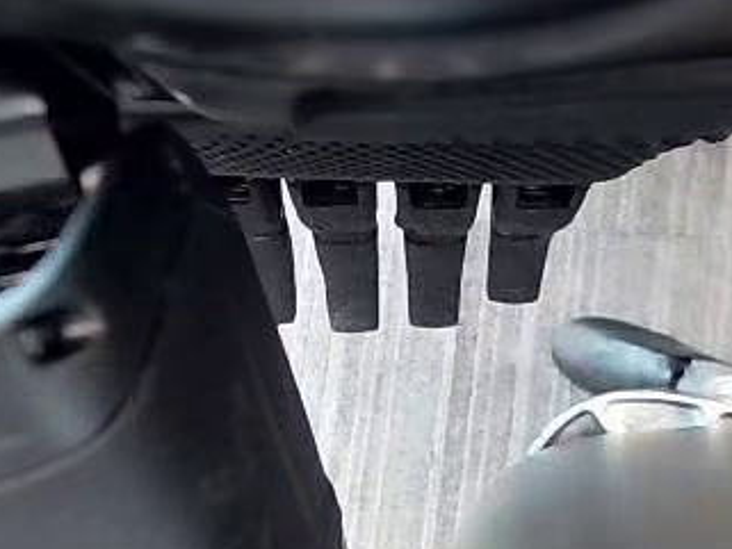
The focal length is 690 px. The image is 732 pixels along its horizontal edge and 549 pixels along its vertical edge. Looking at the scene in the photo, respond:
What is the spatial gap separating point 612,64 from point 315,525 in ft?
0.18

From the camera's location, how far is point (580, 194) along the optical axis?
14.2 cm

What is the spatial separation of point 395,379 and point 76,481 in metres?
0.56

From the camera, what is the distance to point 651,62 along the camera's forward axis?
0.06 metres

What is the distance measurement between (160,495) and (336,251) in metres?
0.10

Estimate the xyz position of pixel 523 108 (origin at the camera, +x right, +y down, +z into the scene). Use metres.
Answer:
(0.016, -0.017, 0.069)

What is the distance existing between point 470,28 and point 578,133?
1.07 inches

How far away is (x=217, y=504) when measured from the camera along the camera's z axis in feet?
0.20

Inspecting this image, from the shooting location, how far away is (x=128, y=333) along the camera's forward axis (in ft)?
0.18

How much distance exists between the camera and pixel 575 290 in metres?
0.59

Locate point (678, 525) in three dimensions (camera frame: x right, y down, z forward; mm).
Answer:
(37, 30, 81)

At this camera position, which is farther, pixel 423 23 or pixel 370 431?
pixel 370 431

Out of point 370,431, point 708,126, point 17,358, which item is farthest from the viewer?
point 370,431

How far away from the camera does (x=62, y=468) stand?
53 millimetres

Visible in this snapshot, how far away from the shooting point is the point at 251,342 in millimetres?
68

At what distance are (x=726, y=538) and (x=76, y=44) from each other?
8.3cm

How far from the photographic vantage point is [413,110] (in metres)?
0.07

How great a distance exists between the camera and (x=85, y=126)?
6.2 cm

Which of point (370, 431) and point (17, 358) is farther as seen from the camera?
point (370, 431)

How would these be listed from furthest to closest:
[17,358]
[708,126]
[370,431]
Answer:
[370,431], [708,126], [17,358]

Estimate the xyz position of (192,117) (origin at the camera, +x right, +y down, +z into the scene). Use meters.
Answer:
(-0.018, -0.016, 0.072)

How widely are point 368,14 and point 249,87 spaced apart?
0.047ft

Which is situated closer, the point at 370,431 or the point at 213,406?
the point at 213,406
